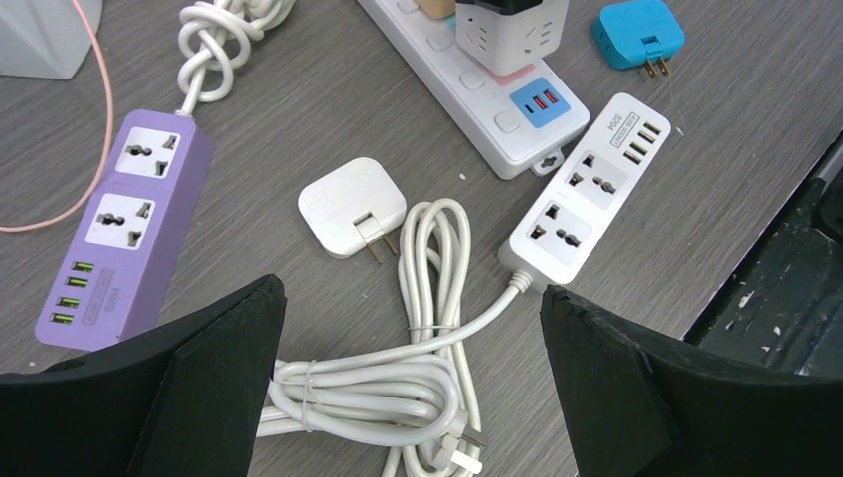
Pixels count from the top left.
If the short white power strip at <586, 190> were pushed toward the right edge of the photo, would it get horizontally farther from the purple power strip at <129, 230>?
Yes.
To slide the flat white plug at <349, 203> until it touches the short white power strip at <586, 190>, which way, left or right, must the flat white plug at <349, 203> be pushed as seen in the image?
Right.
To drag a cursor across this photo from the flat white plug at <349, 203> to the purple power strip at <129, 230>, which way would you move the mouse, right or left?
Left.
